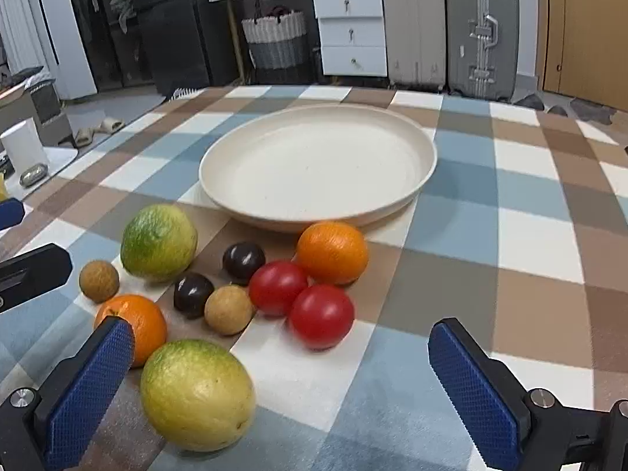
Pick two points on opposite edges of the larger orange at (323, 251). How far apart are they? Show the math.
True size ≈ 3.9 cm
Edges: (296, 248), (368, 257)
Size in pixels = √((368 − 296)² + (257 − 248)²) = 73 px
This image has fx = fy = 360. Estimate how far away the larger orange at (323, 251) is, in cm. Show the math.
Distance from the camera = focal length × true size / size in pixels = 360 × 3.9 / 73 = 19.2 cm
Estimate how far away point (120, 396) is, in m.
0.159
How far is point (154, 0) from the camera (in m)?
2.169
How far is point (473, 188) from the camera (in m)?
0.257
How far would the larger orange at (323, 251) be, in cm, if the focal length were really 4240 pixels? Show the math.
Distance from the camera = focal length × true size / size in pixels = 4240 × 3.9 / 73 = 226.5 cm
